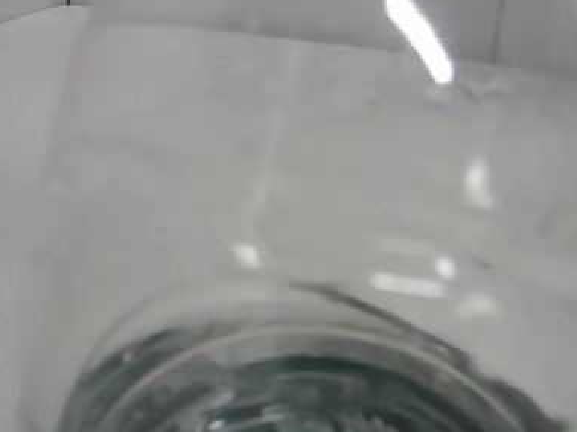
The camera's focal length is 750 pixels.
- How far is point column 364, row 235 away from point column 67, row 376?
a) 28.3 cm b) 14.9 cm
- b
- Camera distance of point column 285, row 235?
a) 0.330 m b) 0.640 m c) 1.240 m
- a
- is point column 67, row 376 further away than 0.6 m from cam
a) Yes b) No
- b
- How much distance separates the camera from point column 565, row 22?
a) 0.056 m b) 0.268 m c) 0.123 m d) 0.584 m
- d
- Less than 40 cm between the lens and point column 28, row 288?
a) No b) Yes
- b
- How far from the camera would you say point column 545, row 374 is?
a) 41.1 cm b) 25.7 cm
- b
